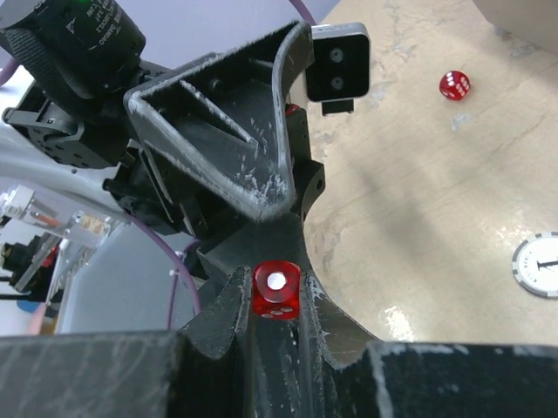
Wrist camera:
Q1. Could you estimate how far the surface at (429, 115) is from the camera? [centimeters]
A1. 34 cm

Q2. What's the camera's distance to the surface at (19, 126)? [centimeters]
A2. 28 cm

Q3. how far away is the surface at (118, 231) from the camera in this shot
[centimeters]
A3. 79 cm

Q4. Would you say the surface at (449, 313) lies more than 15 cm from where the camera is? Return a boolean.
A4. True

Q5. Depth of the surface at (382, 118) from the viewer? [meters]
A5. 0.38 m

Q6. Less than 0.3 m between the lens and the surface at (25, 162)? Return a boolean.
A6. False

